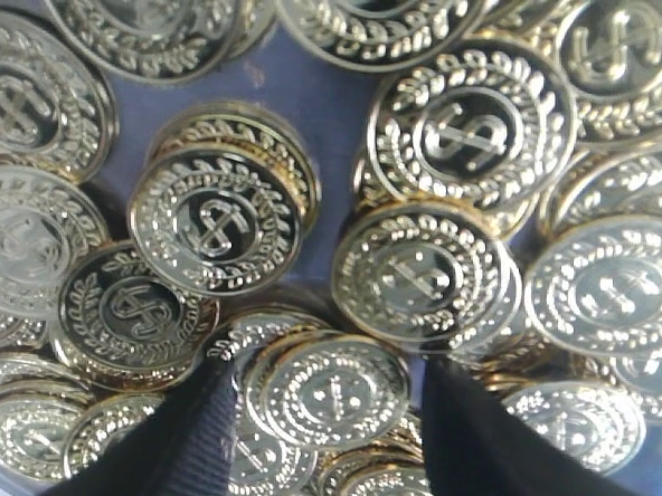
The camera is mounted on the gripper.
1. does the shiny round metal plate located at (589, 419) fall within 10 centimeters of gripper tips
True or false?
True.
